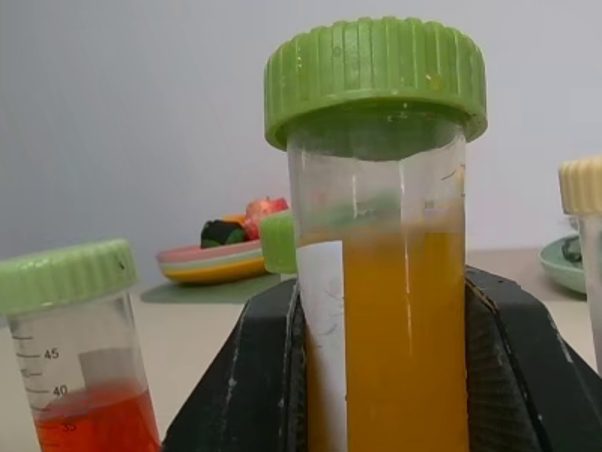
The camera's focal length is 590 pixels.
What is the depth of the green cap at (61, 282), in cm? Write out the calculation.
Actual span ≈ 1.3 cm
Edges: (55, 249), (65, 304)
Apparent span = √((65 − 55)² + (304 − 249)²) = 56 px
Distance = focal length × actual span / apparent span = 590 × 1.3 / 56 = 13.7 cm
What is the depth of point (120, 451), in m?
0.144
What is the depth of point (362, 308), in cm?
7.8
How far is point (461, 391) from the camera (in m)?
0.082
